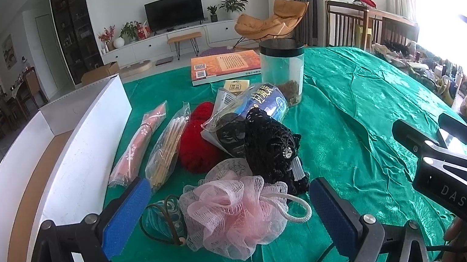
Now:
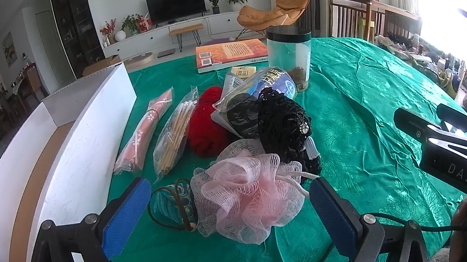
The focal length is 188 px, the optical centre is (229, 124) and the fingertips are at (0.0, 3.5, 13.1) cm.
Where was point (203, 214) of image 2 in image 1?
[192, 229]
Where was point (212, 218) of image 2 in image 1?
[200, 234]
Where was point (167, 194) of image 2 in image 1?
[157, 210]
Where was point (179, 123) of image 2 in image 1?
[171, 140]
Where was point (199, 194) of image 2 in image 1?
[186, 213]
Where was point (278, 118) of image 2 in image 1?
[263, 142]
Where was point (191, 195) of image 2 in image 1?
[181, 212]
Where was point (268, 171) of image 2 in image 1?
[252, 193]
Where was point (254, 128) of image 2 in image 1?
[242, 147]
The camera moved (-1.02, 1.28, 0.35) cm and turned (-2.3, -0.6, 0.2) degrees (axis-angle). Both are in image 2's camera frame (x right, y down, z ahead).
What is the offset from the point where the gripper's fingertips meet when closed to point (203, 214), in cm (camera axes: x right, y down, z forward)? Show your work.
In image 1: (192, 229)
Lens distortion: too large to triangulate
Estimated depth ≈ 16.4 cm
Right of the camera ≈ -2.5 cm
Down from the camera ≈ 8.6 cm
From the fingertips = (right, down, depth) - fingertips = (-2.5, 8.6, 16.4) - (0.0, 3.5, 13.1) = (-2.5, 5.1, 3.3) cm
Would the fingertips close on that exact spot? no
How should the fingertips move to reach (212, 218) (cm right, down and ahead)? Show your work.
In image 1: (200, 234)
Lens distortion: too large to triangulate
Estimated depth ≈ 15.8 cm
Right of the camera ≈ -1.6 cm
Down from the camera ≈ 8.6 cm
From the fingertips = (right, down, depth) - fingertips = (-1.6, 8.6, 15.8) - (0.0, 3.5, 13.1) = (-1.6, 5.1, 2.7) cm
Would the fingertips close on that exact spot? no
